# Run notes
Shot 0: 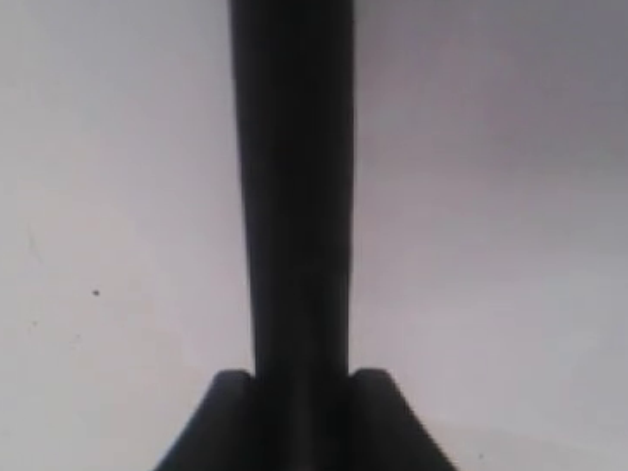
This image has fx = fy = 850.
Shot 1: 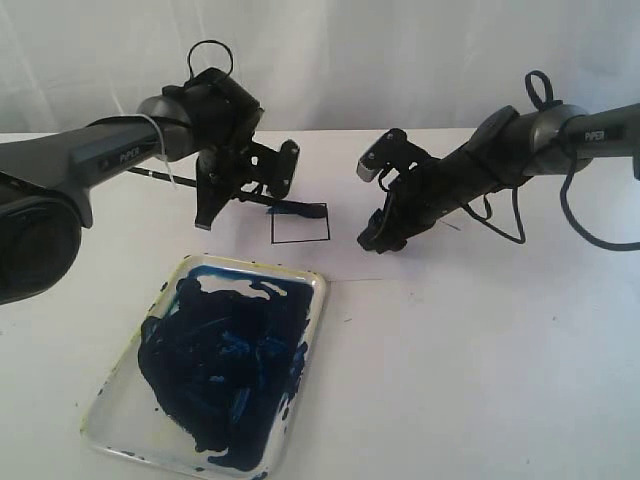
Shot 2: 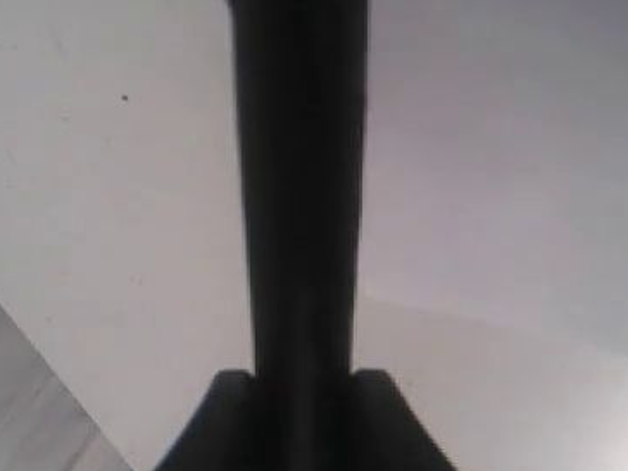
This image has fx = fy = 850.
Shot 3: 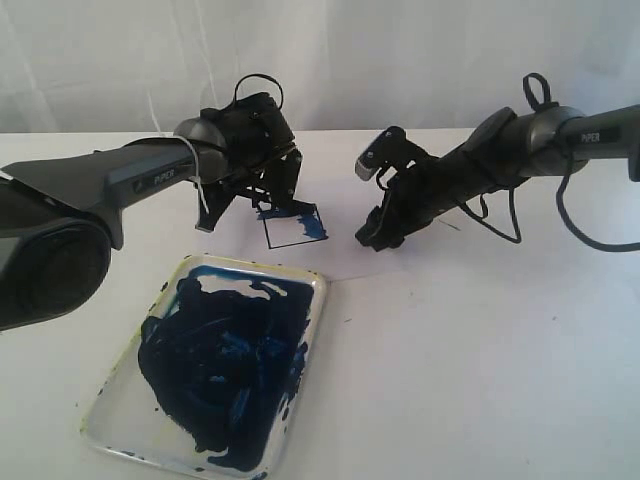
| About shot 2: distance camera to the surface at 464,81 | 117 mm |
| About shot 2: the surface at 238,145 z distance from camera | 162 mm |
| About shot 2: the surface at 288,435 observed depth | 111 mm |
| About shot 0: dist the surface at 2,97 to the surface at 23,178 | 19 mm |
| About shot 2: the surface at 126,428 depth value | 417 mm |
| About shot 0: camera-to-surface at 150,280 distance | 169 mm |
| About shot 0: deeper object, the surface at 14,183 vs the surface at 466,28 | the surface at 14,183 |
